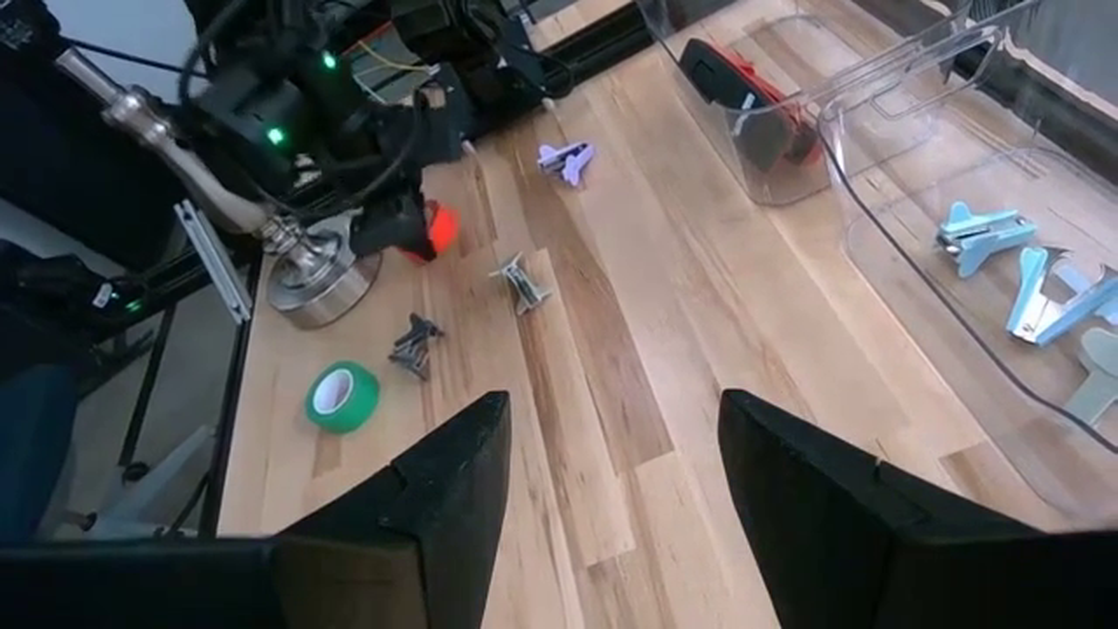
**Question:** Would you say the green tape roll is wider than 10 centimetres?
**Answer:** No.

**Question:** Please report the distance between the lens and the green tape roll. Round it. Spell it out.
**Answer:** Fifty centimetres.

